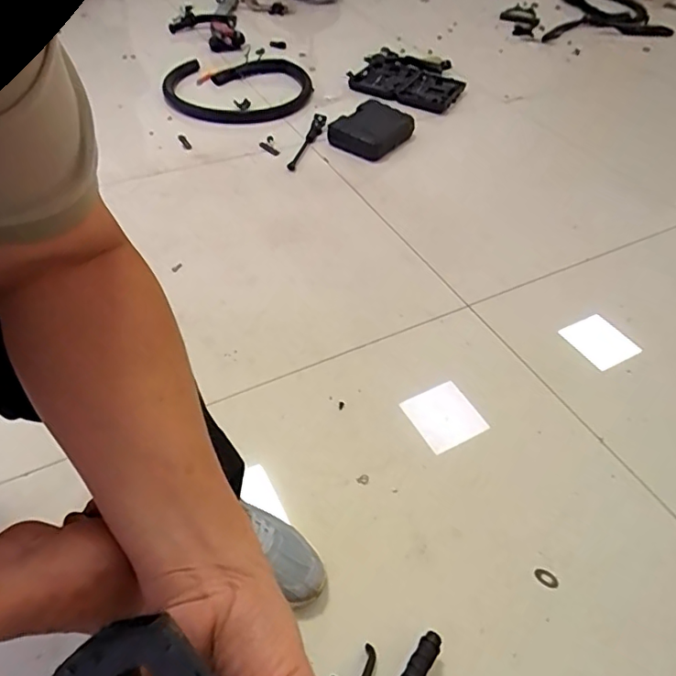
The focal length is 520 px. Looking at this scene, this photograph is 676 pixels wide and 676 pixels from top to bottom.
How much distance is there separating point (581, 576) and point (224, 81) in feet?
5.48

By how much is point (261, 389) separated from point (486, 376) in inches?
17.30

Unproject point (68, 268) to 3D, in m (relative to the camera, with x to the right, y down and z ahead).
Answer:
(-0.155, -0.040, 0.298)

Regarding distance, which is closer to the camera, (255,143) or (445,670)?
(445,670)

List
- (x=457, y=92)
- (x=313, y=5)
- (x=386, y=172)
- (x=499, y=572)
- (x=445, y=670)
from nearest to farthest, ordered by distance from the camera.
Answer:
1. (x=445, y=670)
2. (x=499, y=572)
3. (x=386, y=172)
4. (x=457, y=92)
5. (x=313, y=5)

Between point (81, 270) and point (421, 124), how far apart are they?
154.0 centimetres

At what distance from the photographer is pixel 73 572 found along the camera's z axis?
28.1 centimetres

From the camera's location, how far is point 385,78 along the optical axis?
1731mm

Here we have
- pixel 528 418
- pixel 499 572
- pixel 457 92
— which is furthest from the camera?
pixel 457 92

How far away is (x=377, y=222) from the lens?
1.34 meters

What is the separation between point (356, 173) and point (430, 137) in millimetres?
335

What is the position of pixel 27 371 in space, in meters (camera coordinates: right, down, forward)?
(-0.184, 0.020, 0.309)

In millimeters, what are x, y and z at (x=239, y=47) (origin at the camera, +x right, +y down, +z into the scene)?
(-352, -1038, 1855)

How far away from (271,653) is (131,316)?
195 mm

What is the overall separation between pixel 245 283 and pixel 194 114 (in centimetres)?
72.4

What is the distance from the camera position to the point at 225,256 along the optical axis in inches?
47.79

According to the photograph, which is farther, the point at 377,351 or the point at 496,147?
the point at 496,147

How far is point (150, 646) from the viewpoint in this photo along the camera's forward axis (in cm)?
21.0

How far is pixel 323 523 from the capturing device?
2.689 ft

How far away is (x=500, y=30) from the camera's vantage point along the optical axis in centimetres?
199.1

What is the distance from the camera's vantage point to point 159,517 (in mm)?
287

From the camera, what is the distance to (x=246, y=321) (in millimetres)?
1097

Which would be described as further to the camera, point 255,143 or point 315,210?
point 255,143
